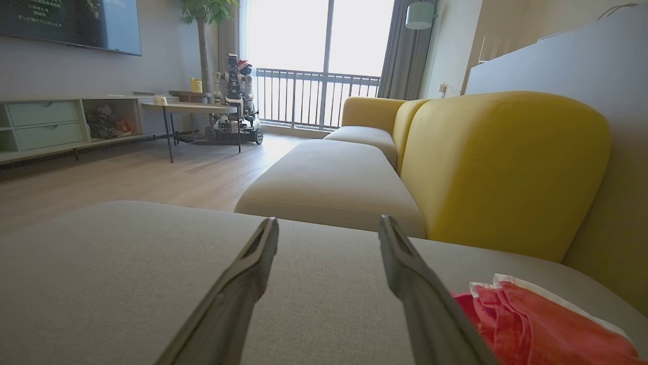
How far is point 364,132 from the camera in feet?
7.32

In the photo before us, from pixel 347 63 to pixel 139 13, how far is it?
2565mm

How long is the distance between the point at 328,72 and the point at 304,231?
12.824 ft

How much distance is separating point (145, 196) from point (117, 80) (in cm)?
164.3

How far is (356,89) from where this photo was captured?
3.79 m

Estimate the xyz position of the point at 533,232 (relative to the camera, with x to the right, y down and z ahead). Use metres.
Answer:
(0.491, 0.071, 0.573)

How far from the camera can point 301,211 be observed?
705 mm

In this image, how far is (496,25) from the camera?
1.48 meters

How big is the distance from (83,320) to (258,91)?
439.4 centimetres

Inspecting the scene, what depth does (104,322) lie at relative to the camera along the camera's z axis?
0.835ft

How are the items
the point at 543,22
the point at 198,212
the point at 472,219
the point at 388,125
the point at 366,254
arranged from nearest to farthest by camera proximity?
the point at 366,254, the point at 198,212, the point at 472,219, the point at 543,22, the point at 388,125

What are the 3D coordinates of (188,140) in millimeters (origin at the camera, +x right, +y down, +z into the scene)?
(-1500, -687, 2724)

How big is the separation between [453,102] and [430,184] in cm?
30.5

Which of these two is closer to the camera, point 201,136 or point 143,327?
point 143,327

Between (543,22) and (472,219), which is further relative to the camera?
(543,22)

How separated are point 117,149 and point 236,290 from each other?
299.0cm

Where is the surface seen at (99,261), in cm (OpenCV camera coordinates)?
(-31.4, 8.3, 33.8)

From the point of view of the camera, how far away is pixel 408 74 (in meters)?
3.37

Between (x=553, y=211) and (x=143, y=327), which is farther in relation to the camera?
(x=553, y=211)

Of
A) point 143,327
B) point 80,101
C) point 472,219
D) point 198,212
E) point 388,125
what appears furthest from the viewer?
point 388,125

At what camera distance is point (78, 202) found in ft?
4.31

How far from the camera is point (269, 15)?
3715 mm

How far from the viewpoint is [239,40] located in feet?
11.97
